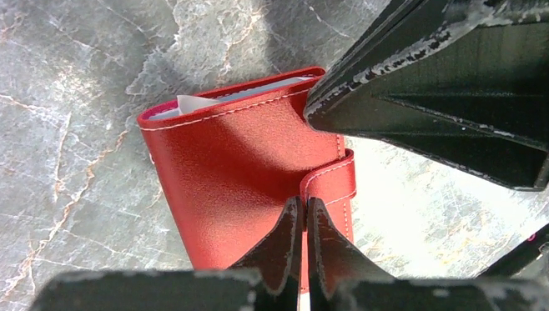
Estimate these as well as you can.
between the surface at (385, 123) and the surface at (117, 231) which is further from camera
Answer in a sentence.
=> Of the surface at (385, 123) and the surface at (117, 231), the one with the larger depth is the surface at (117, 231).
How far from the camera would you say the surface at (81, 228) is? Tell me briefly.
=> Measured from the camera, the surface at (81, 228) is 15.4cm away.
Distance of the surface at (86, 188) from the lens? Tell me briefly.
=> The surface at (86, 188) appears at a camera distance of 14.7cm.
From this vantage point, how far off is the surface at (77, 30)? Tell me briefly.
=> The surface at (77, 30) is at a depth of 12.3cm.
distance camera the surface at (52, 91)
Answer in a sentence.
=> Relative to the camera, the surface at (52, 91) sits at a depth of 12.9cm.
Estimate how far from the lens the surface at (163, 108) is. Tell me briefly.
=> From the lens, the surface at (163, 108) is about 13.3cm away.
